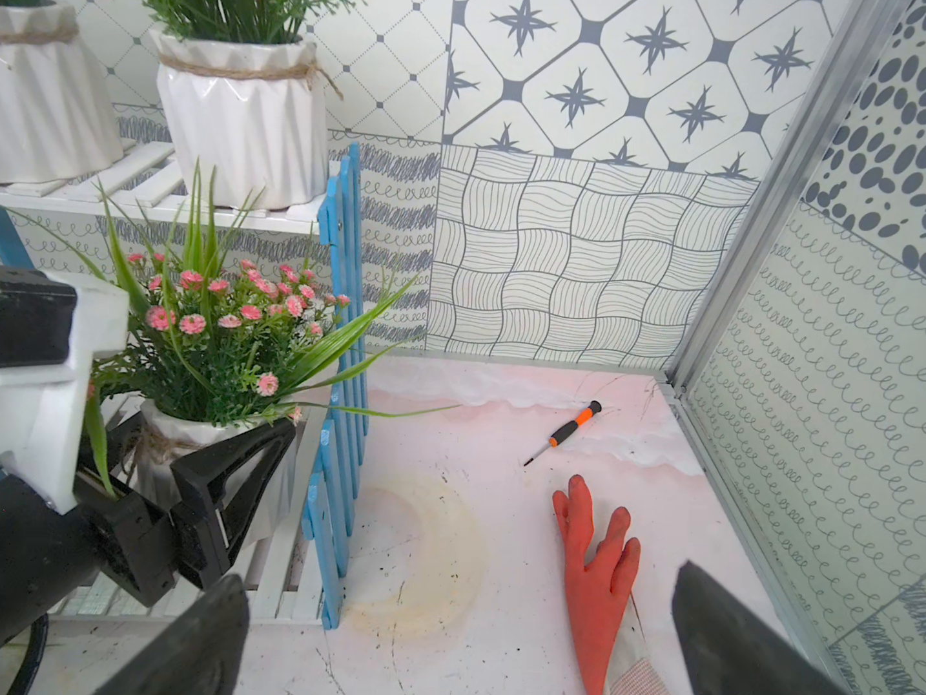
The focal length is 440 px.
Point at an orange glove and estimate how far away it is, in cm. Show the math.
Pixel: (600, 585)
Endpoints: (566, 599), (630, 590)
Size in pixels = sqrt((630 - 566)**2 + (599 - 590)**2) = 65 px
Physical size ~ 5.5 cm
Depth = focal length * physical size / size in pixels = 440 * 5.5 / 65 = 37.2 cm
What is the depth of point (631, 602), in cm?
38.2
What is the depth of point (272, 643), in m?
0.336
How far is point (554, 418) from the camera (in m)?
0.555
